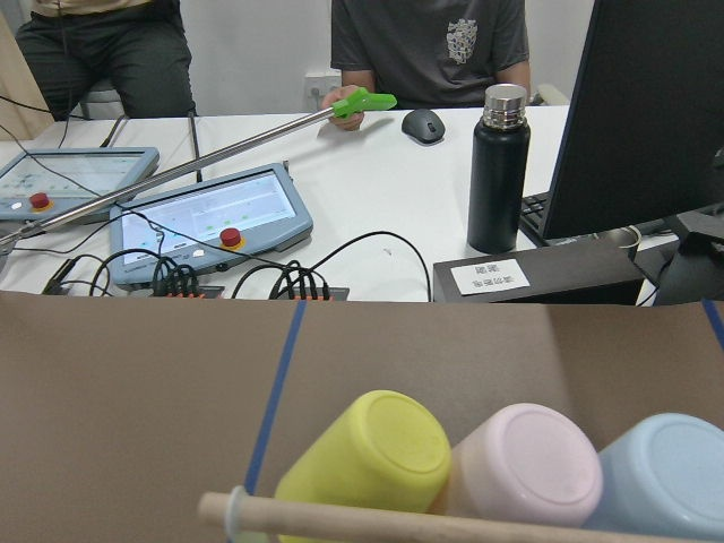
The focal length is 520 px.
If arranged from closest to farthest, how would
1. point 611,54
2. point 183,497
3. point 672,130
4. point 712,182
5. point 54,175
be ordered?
1. point 183,497
2. point 611,54
3. point 672,130
4. point 712,182
5. point 54,175

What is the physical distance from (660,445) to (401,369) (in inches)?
10.15

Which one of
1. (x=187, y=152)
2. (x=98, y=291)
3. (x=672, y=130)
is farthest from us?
(x=187, y=152)

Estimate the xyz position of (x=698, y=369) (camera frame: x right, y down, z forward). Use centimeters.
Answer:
(29.0, 8.6, 44.9)

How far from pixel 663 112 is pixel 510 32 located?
2.850 feet

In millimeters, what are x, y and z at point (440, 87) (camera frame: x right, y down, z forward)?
(193, -450, 1291)

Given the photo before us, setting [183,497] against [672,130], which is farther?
[672,130]

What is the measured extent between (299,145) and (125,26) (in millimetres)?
685

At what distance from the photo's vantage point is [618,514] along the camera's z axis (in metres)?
0.222

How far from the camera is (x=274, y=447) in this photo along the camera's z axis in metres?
0.415

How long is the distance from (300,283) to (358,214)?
0.718ft

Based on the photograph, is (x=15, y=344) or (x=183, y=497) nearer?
(x=183, y=497)

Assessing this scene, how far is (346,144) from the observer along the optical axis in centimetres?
103.5

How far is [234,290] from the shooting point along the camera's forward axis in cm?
70.8

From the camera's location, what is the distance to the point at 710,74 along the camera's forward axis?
45.8 cm

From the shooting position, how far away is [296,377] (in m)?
0.467

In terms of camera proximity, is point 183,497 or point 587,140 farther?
point 587,140

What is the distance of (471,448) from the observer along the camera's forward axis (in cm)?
23.4

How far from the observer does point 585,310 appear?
1.671ft

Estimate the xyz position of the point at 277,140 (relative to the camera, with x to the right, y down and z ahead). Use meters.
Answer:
(-0.174, -0.264, 1.071)

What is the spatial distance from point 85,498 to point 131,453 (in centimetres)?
4.4

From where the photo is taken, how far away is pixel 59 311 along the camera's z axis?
55.1 cm

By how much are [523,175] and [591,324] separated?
26.2cm
